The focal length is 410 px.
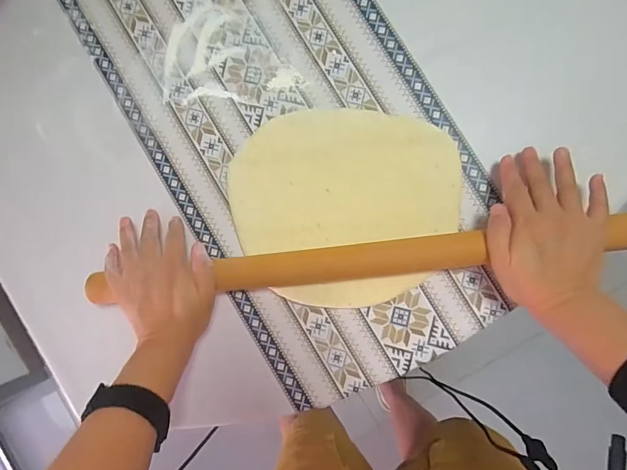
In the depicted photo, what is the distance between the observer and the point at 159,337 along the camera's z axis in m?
0.378

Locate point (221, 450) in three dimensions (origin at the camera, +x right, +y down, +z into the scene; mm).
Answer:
(-326, 763, 1424)

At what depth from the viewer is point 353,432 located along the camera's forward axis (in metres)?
1.127

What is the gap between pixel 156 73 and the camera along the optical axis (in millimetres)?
445

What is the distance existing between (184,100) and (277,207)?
0.524 ft

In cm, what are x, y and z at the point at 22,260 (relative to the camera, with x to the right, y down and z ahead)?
(-33.3, 2.9, 44.8)

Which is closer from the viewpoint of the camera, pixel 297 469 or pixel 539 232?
pixel 539 232

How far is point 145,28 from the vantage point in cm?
44.8

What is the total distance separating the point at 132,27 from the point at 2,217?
26.3 cm

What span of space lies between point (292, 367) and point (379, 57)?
0.341m

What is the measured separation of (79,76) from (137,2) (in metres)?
0.106

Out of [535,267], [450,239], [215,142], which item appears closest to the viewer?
[535,267]

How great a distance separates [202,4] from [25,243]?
1.104 ft

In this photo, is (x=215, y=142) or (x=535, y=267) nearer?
(x=535, y=267)

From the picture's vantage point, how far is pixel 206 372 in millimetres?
1473

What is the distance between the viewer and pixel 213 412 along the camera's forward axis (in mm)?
1449

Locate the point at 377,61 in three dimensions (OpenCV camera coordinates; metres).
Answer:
(0.067, -0.183, 0.433)

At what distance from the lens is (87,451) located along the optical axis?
28.0cm

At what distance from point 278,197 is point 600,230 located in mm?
296

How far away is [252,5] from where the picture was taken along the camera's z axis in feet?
1.447

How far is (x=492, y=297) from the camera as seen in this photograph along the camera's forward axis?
42.2 centimetres

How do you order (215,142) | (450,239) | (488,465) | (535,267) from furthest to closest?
1. (488,465)
2. (215,142)
3. (450,239)
4. (535,267)

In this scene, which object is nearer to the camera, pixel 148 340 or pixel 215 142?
pixel 148 340
